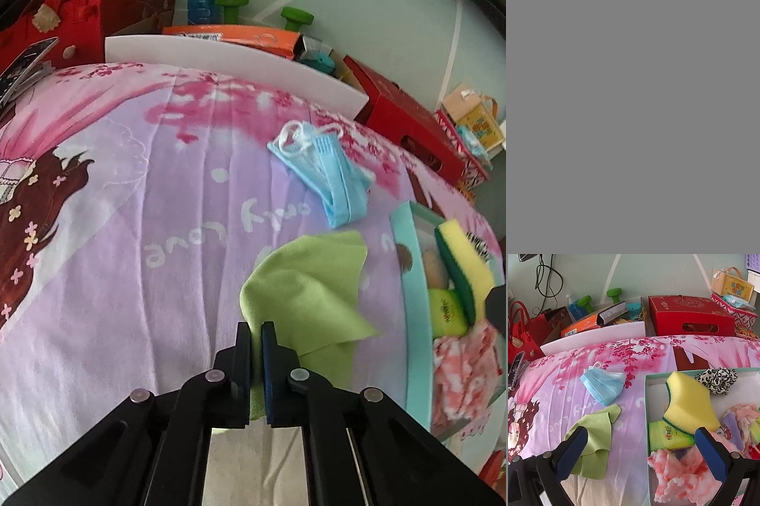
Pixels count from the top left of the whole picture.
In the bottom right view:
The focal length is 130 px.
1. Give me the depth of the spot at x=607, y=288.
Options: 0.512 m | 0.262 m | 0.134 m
0.512 m
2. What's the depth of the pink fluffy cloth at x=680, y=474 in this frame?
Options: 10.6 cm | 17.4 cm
10.6 cm
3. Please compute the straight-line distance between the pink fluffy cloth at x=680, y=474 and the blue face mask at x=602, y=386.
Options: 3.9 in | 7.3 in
7.3 in
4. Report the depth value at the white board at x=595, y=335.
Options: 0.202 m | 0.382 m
0.382 m
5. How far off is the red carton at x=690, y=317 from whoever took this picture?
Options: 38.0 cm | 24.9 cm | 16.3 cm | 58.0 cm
38.0 cm
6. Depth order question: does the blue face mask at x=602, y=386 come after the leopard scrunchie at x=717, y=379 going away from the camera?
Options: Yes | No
Yes
